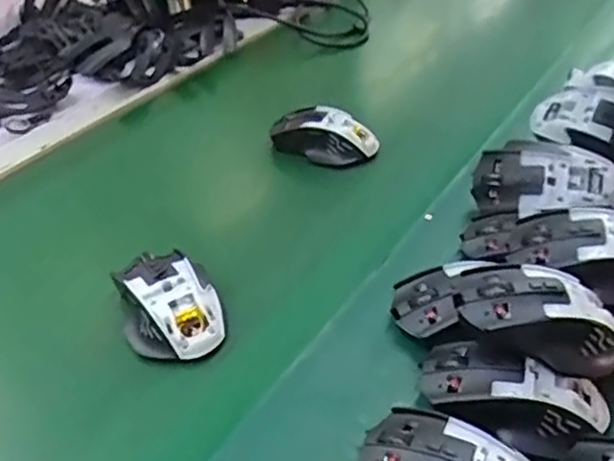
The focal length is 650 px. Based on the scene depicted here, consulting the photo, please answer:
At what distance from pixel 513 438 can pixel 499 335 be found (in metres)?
0.063

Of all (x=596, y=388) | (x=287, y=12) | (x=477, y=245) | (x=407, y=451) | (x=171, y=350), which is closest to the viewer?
(x=407, y=451)

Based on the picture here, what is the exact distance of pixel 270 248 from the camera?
837mm

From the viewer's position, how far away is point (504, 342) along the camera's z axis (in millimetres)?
412

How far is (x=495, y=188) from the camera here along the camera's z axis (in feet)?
1.888

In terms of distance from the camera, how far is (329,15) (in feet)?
3.590

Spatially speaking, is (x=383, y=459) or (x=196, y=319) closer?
(x=383, y=459)

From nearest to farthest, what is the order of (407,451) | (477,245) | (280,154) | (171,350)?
(407,451) → (171,350) → (477,245) → (280,154)

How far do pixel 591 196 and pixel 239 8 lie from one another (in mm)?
687

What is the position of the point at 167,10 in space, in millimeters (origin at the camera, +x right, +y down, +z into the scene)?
(-215, -340, 1001)

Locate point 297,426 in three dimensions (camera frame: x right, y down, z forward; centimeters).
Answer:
(-0.6, 13.3, 43.9)

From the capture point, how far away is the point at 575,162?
1.814 feet

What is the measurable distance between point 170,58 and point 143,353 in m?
0.524

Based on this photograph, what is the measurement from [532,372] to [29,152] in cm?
57.3

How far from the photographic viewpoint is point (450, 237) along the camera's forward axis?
684 millimetres

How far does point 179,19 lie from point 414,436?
2.646 ft

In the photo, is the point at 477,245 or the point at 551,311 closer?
the point at 551,311

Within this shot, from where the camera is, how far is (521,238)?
0.486 m

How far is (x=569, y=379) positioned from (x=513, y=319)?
58mm

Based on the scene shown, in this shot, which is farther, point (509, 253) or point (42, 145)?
point (42, 145)

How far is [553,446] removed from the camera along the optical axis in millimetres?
397

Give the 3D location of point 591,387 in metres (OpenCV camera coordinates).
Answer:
(0.186, 0.103, 0.423)

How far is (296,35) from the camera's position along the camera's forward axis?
37.94 inches
